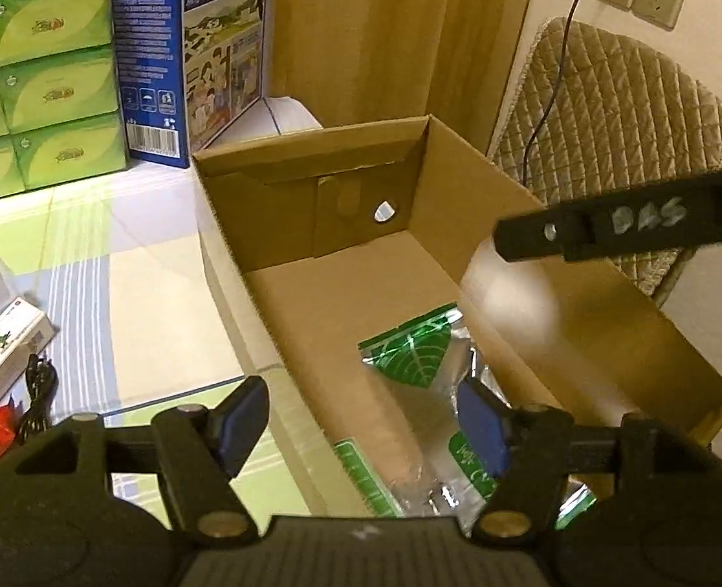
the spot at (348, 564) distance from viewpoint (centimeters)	5.6
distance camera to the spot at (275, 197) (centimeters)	38.3
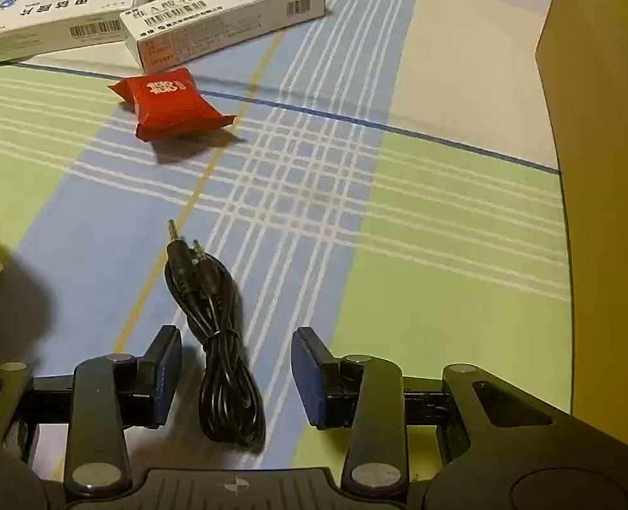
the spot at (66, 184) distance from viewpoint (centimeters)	21.2
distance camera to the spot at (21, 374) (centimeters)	8.1
